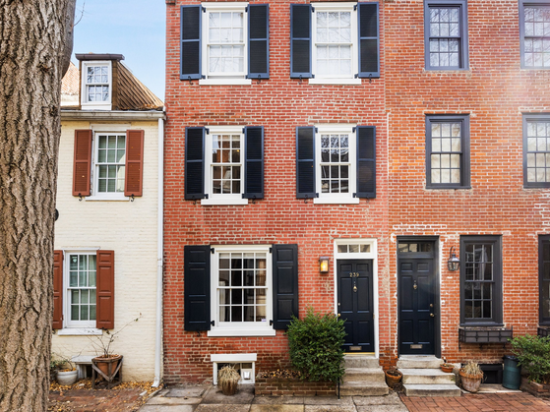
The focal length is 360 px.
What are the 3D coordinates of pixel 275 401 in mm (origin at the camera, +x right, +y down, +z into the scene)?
(2, 3855, 6968)

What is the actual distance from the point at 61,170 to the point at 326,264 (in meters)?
6.46

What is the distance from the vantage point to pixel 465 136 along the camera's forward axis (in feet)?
27.2

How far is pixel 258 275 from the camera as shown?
8.35 metres

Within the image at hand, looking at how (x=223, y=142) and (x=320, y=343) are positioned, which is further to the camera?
(x=223, y=142)

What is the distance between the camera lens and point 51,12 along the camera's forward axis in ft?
10.3

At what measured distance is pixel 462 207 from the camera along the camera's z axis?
8.16 m

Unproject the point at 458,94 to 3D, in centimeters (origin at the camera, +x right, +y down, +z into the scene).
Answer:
(427, -259, 830)

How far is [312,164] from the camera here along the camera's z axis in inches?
326

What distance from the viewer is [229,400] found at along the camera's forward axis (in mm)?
7139

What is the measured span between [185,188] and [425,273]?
5928 mm

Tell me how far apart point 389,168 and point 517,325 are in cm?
457

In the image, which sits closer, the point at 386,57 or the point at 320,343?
the point at 320,343

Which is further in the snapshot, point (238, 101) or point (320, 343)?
point (238, 101)

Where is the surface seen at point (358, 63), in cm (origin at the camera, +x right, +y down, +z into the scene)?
(196, -334, 838)

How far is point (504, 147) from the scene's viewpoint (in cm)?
824

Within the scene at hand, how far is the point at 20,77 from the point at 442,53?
862cm

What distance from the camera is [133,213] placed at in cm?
827

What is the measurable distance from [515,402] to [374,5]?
9005 mm

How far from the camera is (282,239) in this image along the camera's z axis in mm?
8200

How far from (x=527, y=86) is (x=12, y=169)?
32.7ft
